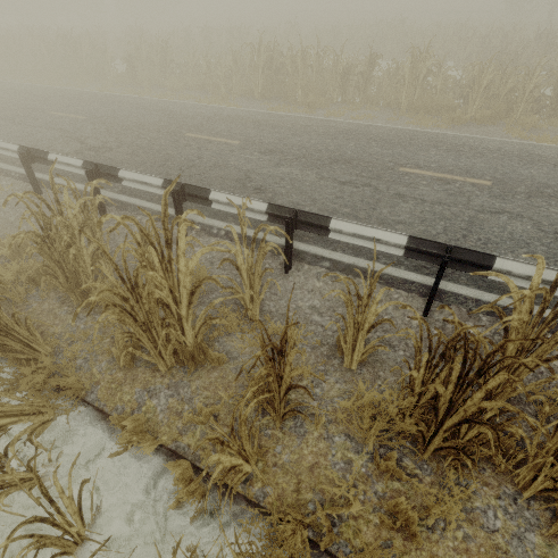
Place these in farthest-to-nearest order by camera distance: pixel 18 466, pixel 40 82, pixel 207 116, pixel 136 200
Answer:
1. pixel 40 82
2. pixel 207 116
3. pixel 136 200
4. pixel 18 466

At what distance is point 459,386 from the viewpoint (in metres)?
2.69

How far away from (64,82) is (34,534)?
71.8ft

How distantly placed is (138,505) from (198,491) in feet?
2.58

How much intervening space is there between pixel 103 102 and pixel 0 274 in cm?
1130

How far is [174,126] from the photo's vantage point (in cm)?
1098

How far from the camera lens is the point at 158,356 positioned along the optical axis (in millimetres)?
3844

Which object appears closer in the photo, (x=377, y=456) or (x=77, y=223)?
(x=377, y=456)

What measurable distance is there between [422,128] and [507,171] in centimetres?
413

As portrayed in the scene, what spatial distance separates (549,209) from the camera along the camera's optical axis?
670cm

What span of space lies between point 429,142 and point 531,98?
4.94 metres

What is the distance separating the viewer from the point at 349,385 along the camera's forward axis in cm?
393

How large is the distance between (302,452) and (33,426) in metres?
2.76

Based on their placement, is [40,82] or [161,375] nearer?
[161,375]

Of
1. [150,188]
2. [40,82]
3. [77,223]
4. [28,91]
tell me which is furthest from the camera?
[40,82]

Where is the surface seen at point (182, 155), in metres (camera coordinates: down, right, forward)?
(-2.98, -2.38, 9.04)

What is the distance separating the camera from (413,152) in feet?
29.8

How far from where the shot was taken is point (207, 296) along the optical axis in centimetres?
514

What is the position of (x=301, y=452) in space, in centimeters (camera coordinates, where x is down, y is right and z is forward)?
(165, 21, 331)

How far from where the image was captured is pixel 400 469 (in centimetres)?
301

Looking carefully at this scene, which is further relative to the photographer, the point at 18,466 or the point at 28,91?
the point at 28,91
